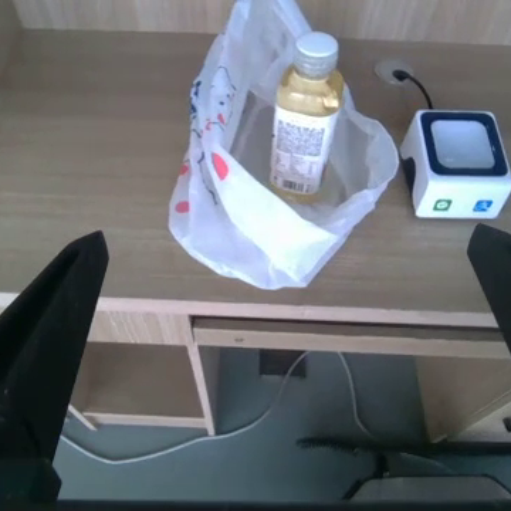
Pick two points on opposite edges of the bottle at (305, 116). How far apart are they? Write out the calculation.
Real size ≈ 5.5 cm
Endpoints: (276, 109), (334, 123)
Apparent size = √((334 - 276)² + (123 - 109)²) = 60 px
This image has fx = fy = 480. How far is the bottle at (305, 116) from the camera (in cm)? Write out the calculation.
Distance from the camera = focal length · real size / apparent size = 480 · 5.5 / 60 = 44.0 cm
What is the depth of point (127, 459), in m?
1.033
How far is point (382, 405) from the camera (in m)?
1.091
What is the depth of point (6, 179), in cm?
54.9
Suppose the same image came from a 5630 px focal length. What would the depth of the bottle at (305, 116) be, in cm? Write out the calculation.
Distance from the camera = focal length · real size / apparent size = 5630 · 5.5 / 60 = 516.1 cm
